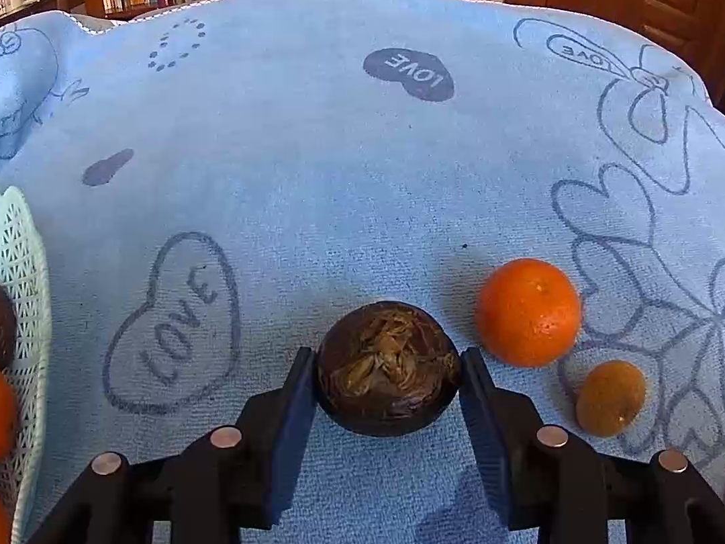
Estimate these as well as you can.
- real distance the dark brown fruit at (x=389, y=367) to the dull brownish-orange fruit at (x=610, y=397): 7.8 cm.
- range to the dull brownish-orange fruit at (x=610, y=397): 11.8 cm.
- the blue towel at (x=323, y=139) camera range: 21.9 cm.
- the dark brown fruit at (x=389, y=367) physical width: 4.1 cm.
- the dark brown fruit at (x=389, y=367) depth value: 10.5 cm.
